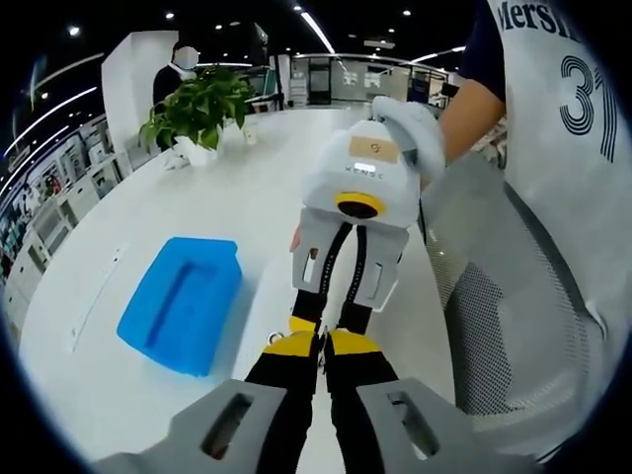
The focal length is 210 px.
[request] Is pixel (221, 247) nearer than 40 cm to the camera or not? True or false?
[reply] True.
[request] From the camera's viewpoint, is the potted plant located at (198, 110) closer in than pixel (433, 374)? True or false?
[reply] False.
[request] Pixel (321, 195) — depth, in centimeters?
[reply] 11.6 cm.
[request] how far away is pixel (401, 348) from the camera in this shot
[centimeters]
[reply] 19.2 cm.
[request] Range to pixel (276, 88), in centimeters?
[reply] 143.2 cm.
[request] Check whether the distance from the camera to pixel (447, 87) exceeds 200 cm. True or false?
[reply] True.
